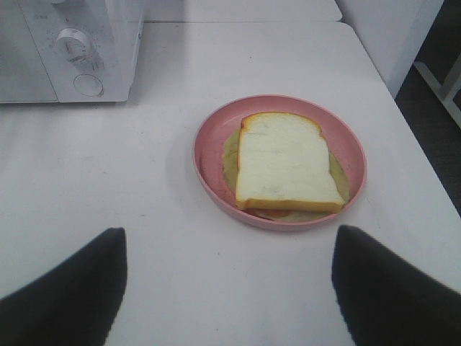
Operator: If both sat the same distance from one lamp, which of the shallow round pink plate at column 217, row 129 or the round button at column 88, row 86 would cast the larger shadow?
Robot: The shallow round pink plate
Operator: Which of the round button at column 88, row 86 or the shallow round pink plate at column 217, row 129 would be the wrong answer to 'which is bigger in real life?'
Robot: The round button
